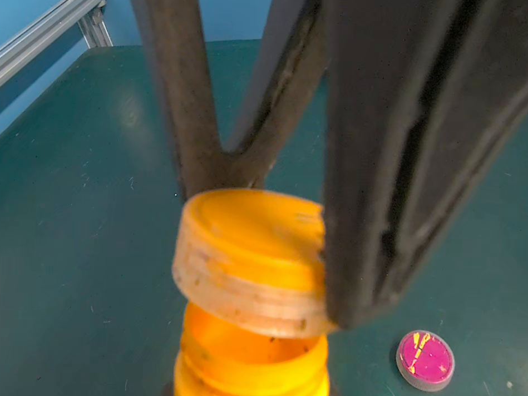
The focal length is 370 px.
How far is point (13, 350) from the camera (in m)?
0.30
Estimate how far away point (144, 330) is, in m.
0.29
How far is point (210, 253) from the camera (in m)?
0.06
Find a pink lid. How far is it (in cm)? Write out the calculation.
Position in the image: (425, 361)
Opposite edges: (417, 387), (433, 334)
Size in pixels = sqrt((433 - 417)^2 + (387 - 334)^2) = 55 px
Real size ≈ 3.4 cm
Depth = focal length * real size / size in pixels = 370 * 3.4 / 55 = 22.9 cm
